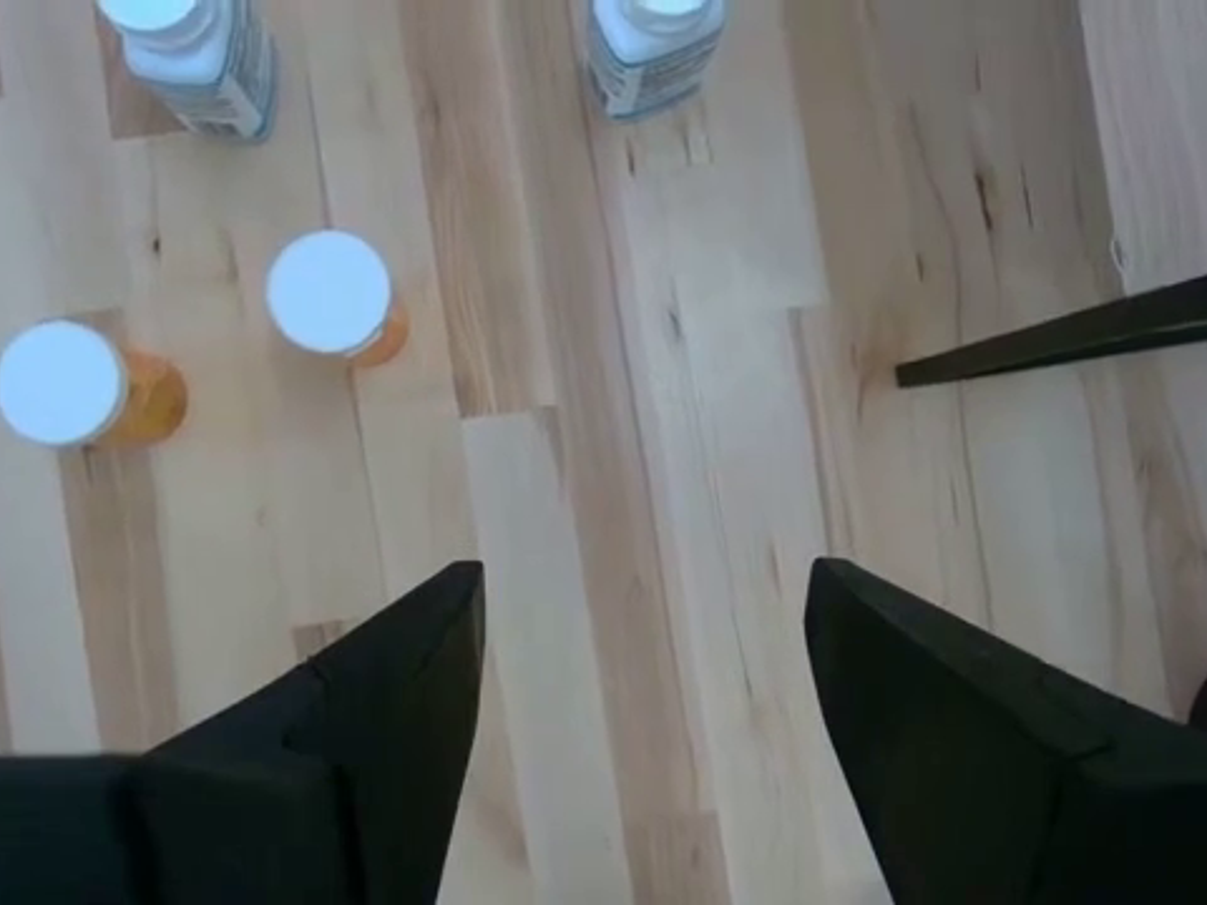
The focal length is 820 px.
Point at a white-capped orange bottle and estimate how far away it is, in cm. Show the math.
Pixel: (86, 390)
Opposite edges: (91, 330), (91, 443)
Span in the image = 443 − 330 = 113 px
Actual span ≈ 4.1 cm
Distance from the camera = focal length × actual span ÷ span in the image = 820 × 4.1 ÷ 113 = 29.8 cm
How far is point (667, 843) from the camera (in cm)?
36.8
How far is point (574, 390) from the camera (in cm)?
36.8
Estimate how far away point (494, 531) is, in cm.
36.6
